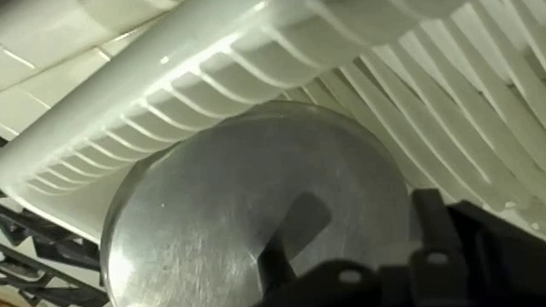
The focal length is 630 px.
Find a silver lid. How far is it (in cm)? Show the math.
Pixel: (185, 233)
Endpoints: (103, 278), (392, 158)
Span in the image = √((392 - 103)² + (278 - 158)²) = 313 px
Real span ≈ 15.0 cm
Distance = focal length · real span / span in the image = 630 · 15.0 / 313 = 30.2 cm
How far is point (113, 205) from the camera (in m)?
0.28
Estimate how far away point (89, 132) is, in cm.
21.3
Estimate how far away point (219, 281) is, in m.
0.31
